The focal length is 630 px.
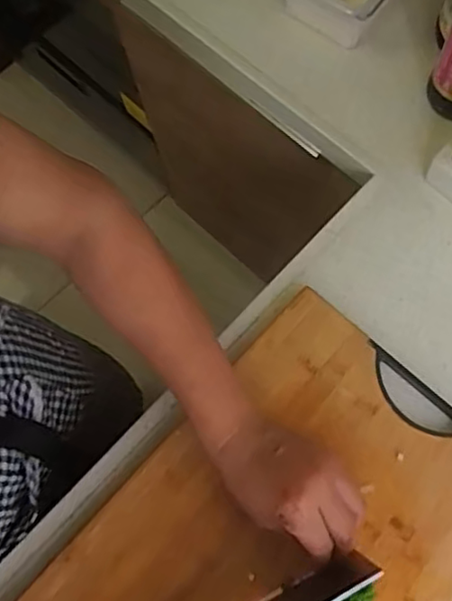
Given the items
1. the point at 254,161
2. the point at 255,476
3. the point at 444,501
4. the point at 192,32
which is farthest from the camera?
the point at 254,161

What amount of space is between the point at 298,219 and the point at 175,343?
20.75 inches

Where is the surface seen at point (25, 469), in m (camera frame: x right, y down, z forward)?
(-0.154, 0.129, 0.528)

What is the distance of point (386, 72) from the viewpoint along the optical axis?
66.7 cm

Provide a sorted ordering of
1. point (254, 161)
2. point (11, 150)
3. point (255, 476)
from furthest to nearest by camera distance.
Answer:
point (254, 161) → point (255, 476) → point (11, 150)

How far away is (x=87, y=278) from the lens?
469mm

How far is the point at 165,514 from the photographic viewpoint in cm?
53.3

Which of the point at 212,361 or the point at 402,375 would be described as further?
the point at 402,375

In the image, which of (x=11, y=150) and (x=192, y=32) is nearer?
(x=11, y=150)

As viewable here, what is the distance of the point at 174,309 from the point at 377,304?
212mm

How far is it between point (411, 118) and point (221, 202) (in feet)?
1.859

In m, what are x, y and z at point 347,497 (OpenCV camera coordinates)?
(0.090, 0.142, 0.471)

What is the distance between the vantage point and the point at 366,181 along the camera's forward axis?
2.129 ft

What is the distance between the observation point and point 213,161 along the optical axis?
1.036 metres

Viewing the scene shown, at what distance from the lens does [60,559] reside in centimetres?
53.0

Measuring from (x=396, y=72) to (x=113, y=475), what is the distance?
19.72 inches

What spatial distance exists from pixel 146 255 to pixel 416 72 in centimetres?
40.0

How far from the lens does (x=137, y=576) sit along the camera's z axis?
20.60 inches

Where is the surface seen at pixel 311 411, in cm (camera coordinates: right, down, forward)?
(7.4, 9.4, 55.0)

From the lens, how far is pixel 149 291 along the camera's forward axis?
472 mm

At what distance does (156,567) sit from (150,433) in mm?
104

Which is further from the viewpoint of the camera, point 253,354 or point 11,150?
point 253,354

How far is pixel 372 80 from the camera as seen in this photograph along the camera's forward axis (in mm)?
664
